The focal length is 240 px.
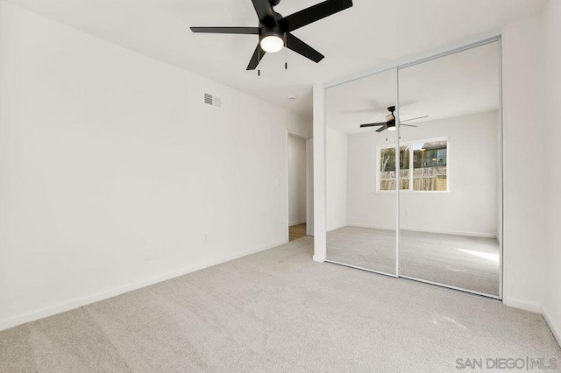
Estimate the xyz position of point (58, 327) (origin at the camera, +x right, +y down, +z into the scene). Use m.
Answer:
(-1.82, 1.15, 1.93)

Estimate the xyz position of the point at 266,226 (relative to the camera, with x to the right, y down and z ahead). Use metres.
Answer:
(-0.26, 0.72, 4.27)

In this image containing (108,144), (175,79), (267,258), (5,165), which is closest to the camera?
(5,165)

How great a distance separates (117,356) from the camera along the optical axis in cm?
157

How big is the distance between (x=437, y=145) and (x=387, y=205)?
95 cm

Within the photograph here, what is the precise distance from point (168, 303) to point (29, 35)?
270 centimetres

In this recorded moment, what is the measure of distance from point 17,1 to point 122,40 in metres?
0.73

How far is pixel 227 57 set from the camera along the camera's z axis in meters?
2.77

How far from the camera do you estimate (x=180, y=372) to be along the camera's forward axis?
142cm

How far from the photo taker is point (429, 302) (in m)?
2.29

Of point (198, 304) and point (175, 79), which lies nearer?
point (198, 304)

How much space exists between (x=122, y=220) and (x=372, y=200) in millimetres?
3169

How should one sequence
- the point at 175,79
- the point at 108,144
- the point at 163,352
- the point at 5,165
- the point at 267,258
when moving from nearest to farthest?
the point at 163,352
the point at 5,165
the point at 108,144
the point at 175,79
the point at 267,258

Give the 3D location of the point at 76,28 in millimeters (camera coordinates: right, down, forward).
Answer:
(-1964, -1525, 2273)

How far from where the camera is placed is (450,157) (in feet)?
9.43

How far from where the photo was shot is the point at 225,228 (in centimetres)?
360

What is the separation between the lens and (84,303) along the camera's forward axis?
2283mm

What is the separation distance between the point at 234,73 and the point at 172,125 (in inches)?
42.8

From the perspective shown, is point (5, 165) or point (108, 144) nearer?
point (5, 165)

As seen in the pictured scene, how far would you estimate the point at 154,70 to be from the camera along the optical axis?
2.82 metres

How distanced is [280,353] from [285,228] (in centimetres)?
310

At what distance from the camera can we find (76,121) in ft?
7.45

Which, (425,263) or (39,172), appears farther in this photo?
(425,263)
